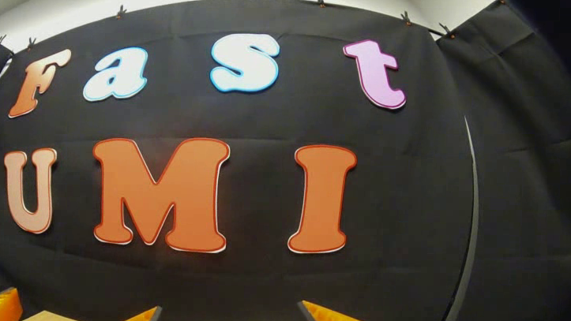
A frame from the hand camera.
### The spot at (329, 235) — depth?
The camera is 63.5 centimetres from the spot at (329, 235).

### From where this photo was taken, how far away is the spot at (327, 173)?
Estimated at 64.7 centimetres.

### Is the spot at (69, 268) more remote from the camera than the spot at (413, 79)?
Nope

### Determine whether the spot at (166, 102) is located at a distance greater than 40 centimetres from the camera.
Yep

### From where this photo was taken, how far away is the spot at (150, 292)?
Around 53.9 centimetres.

